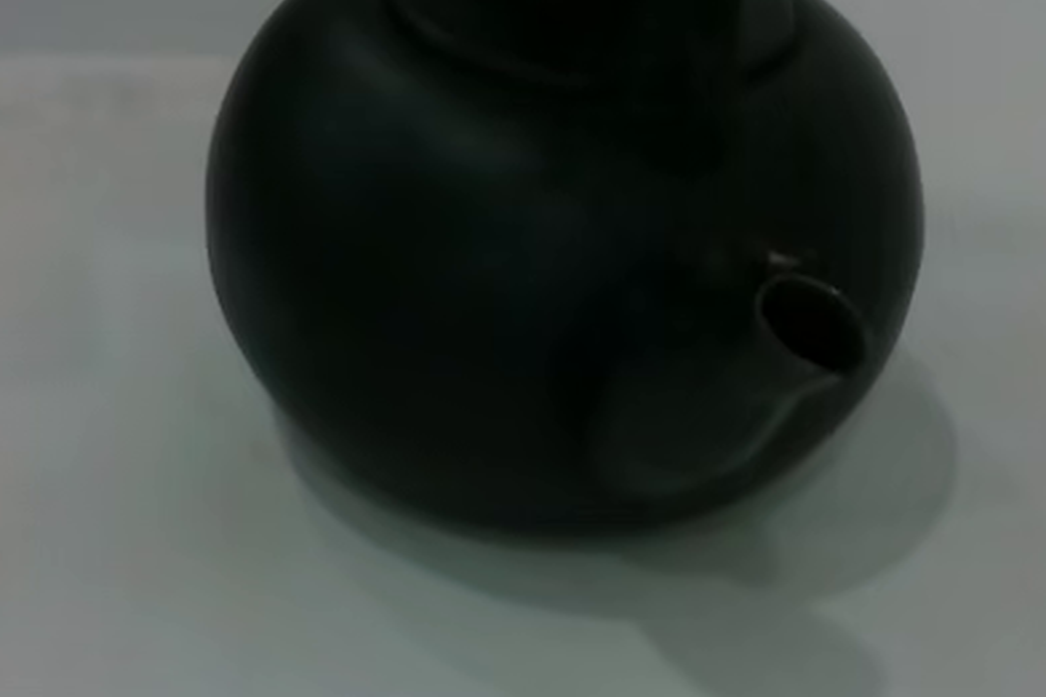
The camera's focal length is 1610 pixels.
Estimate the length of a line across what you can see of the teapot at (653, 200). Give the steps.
True size ≈ 12.7 cm
Edges: (206, 200), (921, 200)
Size in pixels = 921 - 206 = 715 px
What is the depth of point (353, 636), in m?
0.282
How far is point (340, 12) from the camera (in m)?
0.276
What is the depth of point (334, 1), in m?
0.280
